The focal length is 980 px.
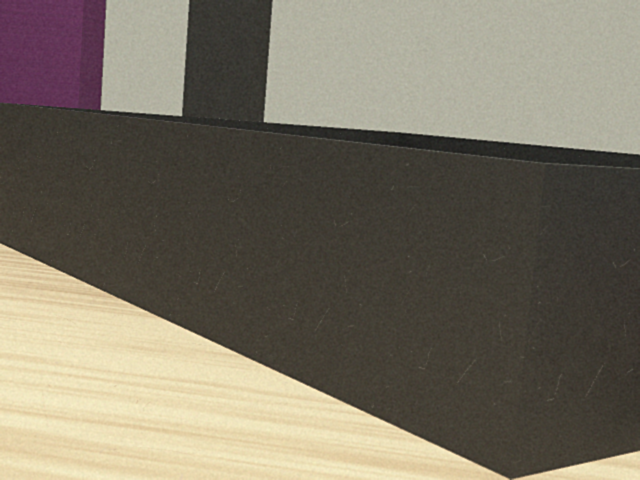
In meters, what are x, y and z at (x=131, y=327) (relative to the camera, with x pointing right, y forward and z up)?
(-0.069, 0.357, -0.032)

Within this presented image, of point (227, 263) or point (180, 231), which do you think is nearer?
point (227, 263)

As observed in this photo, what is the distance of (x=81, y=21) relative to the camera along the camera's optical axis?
5.274 ft

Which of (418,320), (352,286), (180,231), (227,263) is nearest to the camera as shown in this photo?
(418,320)

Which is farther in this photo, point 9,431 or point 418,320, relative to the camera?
point 418,320

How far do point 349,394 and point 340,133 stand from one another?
1.366 feet

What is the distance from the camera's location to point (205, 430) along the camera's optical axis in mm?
250

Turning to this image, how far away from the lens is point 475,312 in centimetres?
24.1

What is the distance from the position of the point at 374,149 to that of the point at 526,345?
7.4 cm

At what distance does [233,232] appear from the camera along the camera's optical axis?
333mm

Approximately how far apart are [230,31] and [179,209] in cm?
323.8

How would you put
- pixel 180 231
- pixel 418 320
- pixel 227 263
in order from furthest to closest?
pixel 180 231, pixel 227 263, pixel 418 320

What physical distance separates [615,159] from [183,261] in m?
0.301

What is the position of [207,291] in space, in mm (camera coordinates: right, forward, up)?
(-40, 347, -18)

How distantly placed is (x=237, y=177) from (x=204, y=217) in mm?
26

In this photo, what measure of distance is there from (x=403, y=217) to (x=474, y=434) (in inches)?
2.36

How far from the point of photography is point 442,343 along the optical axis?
0.250 metres

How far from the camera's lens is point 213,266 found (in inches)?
13.53

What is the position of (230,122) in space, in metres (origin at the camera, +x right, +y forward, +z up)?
(-0.057, 0.628, 0.075)

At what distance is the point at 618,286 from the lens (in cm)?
24.5

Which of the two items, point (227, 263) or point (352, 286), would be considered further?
point (227, 263)

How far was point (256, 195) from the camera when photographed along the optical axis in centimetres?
32.1

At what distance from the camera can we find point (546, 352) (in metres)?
0.233
